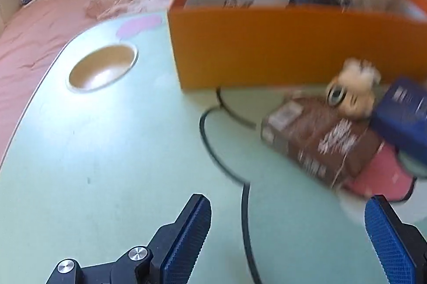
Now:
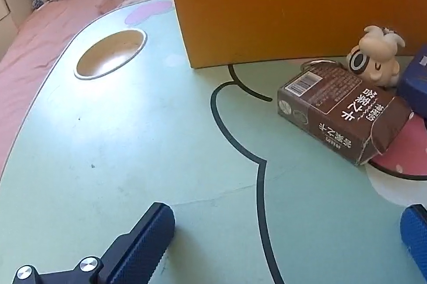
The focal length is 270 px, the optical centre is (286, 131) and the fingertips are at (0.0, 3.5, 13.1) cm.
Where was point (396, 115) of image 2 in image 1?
[367, 145]
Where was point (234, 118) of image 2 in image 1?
[221, 142]
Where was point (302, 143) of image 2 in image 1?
[282, 169]
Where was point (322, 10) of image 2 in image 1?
[306, 44]
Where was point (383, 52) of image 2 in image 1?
[358, 89]
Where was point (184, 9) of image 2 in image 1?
[179, 39]
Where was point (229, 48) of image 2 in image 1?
[217, 74]
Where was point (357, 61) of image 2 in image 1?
[334, 97]
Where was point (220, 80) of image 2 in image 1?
[209, 103]
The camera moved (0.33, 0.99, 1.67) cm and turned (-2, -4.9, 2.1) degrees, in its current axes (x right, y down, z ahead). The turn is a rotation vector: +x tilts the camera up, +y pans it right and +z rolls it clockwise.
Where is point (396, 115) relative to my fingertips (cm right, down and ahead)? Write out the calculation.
Same point in image 1: (367, 145)
Lens distortion: too large to triangulate
Depth by eye ≈ 12.8 cm
Right of the camera ≈ 5.6 cm
Down from the camera ≈ -0.8 cm
Offset = (right, down, depth) - fingertips = (5.6, -0.8, 12.8) - (0.0, 3.5, 13.1) = (5.6, -4.3, -0.3) cm
Between the fingers? no
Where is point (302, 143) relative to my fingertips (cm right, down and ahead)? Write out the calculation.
Same point in image 1: (282, 169)
Lens distortion: small
Without the rotation = (282, 169) rotated by (2, 4.9, -2.1) degrees = (306, 159)
Shift in y = 159 - 143 = 16 px
Pixels from centre = 159 - 131 = 28 px
Depth = (focal length * move down - pixels from centre * move ahead) / shift = (270 * 0.99 - 28 * 1.67) / 16 = (267.3 - 46.76) / 16 = 220.54 / 16 = 13.8 cm
Right of the camera = (x - centre x) * depth / focal length = (302 - 286) * 13.8 / 270 = 0.8 cm
Down from the camera = (y - centre y) * depth / focal length = (143 - 131) * 13.8 / 270 = 0.6 cm
Offset = (right, down, depth) - fingertips = (0.8, 0.6, 13.8) - (0.0, 3.5, 13.1) = (0.8, -2.9, 0.7) cm
Between the fingers? no
